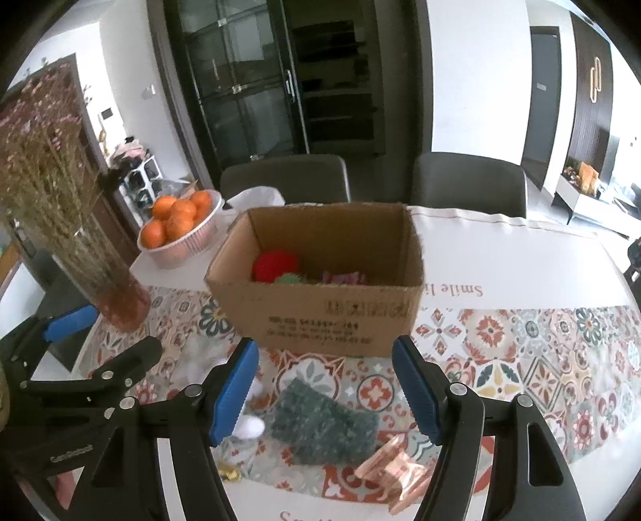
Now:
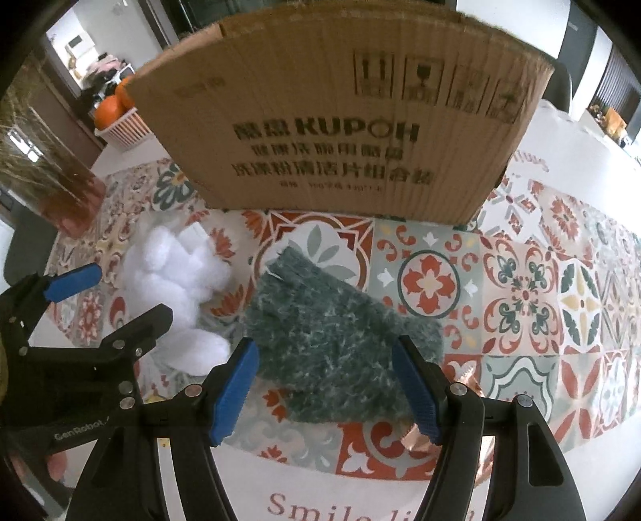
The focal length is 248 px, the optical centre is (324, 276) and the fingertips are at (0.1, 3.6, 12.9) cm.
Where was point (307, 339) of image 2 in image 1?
[306, 421]
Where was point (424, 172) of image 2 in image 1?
[366, 338]
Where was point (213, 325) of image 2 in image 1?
[250, 414]
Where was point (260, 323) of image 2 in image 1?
[281, 413]
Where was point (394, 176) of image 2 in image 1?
[351, 340]
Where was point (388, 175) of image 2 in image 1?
[348, 340]
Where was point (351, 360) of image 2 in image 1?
[327, 431]
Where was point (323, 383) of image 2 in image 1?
[313, 442]
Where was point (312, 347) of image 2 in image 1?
[308, 425]
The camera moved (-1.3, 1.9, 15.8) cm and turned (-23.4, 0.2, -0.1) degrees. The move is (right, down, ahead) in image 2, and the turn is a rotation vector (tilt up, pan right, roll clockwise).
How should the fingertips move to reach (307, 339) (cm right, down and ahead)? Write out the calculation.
In image 1: (306, 421)
Lens distortion: too large to triangulate
Depth by eye ≈ 13.9 cm
Right of the camera ≈ -0.9 cm
Down from the camera ≈ 3.7 cm
Offset = (right, down, depth) − fingertips = (-0.9, 3.7, 13.9) − (0.1, 3.6, 12.9) = (-1.0, 0.1, 1.0) cm
If I closed now, would that point be between the fingertips? maybe
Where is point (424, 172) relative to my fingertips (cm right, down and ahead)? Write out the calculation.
In image 1: (366, 338)
Lens distortion: too large to triangulate
Depth by eye ≈ 13.2 cm
Right of the camera ≈ 6.1 cm
Down from the camera ≈ -6.3 cm
Offset = (right, down, depth) − fingertips = (6.1, -6.3, 13.2) − (0.1, 3.6, 12.9) = (6.0, -9.9, 0.3) cm
If I closed now, would that point be between the fingertips? no
